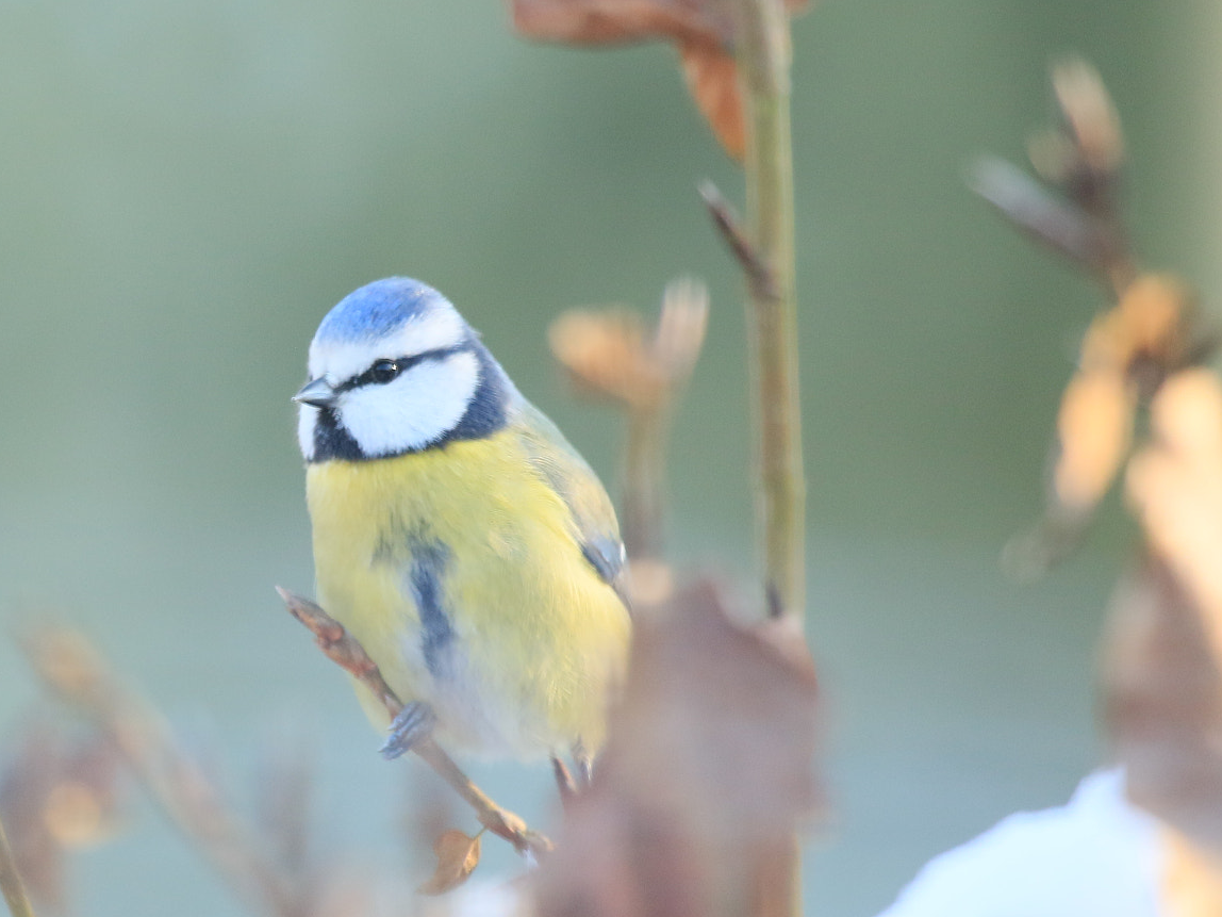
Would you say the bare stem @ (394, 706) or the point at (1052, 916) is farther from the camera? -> The bare stem @ (394, 706) is the farther one.
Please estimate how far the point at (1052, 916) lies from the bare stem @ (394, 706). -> Around 7.6 inches, point to point.
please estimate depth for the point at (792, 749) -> The depth is 10.4 inches.
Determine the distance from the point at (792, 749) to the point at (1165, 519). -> Roughly 1.5 inches.
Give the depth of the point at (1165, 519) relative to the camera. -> It's 10.2 inches away.
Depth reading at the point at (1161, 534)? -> I'd say 10.2 inches.
